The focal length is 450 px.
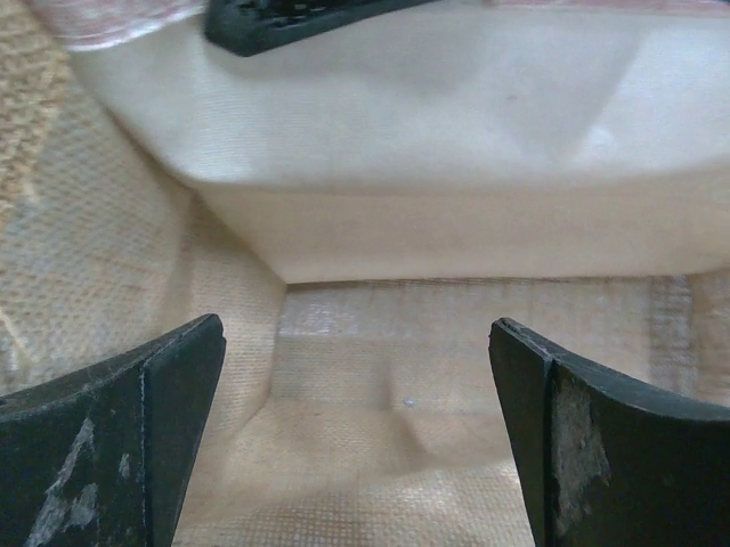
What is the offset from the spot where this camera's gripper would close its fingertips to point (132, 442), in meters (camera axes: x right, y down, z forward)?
(-0.048, 0.020, -0.055)

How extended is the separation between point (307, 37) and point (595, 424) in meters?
0.104

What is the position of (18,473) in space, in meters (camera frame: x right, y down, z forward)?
(-0.052, 0.030, 0.065)

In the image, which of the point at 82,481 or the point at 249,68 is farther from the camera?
the point at 249,68

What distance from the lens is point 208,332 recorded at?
0.447 ft

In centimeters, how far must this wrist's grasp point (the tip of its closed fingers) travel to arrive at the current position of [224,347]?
4.8

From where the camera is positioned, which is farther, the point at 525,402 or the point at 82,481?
the point at 525,402

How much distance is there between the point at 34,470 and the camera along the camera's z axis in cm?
6.8

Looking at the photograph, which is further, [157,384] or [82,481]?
[157,384]

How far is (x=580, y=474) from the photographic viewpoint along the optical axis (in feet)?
0.273

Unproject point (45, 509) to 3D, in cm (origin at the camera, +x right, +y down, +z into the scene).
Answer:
(-5.2, 3.8, 7.1)

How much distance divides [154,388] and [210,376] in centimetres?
3.5

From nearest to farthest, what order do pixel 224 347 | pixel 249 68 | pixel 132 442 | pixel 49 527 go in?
pixel 49 527 → pixel 132 442 → pixel 249 68 → pixel 224 347

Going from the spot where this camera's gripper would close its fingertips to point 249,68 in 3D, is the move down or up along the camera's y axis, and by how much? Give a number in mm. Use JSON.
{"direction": "up", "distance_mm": 71}

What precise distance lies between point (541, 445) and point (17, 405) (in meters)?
0.103

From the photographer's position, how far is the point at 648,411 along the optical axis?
0.064m

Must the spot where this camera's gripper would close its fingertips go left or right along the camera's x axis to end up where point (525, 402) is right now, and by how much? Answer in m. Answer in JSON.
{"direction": "right", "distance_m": 0.042}

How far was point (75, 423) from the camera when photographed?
77mm

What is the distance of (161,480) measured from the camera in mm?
106

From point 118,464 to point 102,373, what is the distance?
19 mm

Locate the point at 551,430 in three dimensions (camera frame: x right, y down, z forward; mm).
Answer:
(39, 35, 97)

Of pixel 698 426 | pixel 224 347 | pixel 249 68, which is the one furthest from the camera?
pixel 224 347

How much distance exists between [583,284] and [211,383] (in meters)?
0.216

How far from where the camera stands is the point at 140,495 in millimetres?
98

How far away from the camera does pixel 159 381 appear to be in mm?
105

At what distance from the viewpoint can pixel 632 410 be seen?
0.068m
